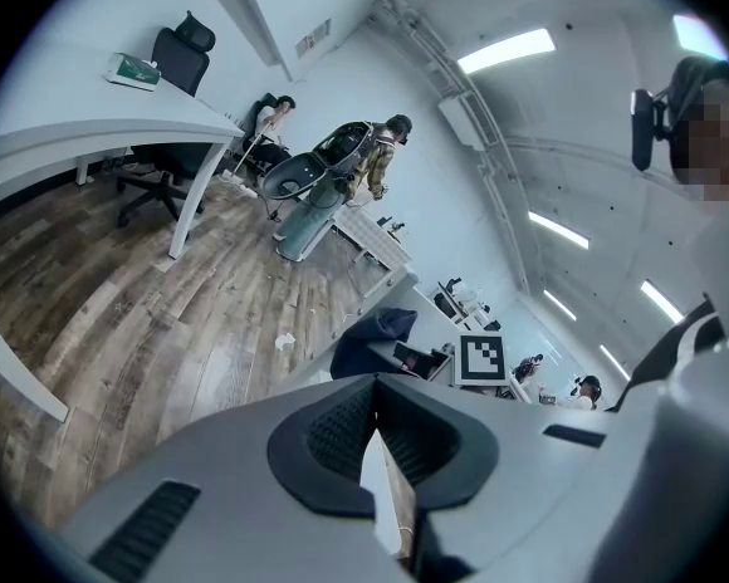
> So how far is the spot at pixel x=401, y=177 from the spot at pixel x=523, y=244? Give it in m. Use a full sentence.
A string stretched from the spot at pixel x=401, y=177 to the spot at pixel x=523, y=244 would measure 3.464m.
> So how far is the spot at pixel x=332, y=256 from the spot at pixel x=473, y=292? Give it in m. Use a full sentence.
A string stretched from the spot at pixel x=332, y=256 to the spot at pixel x=473, y=292 would measure 1.992m.
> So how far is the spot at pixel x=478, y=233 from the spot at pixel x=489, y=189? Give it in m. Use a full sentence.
A string stretched from the spot at pixel x=478, y=233 to the spot at pixel x=489, y=189 would measure 1.133m.
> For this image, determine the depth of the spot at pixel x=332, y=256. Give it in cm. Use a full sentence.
Measured from the camera, the spot at pixel x=332, y=256 is 242.1cm away.
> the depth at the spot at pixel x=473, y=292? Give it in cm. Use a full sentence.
Looking through the camera, the spot at pixel x=473, y=292 is about 243.7cm away.
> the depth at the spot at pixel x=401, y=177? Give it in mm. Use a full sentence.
The camera sees the spot at pixel x=401, y=177 at a depth of 2892mm.
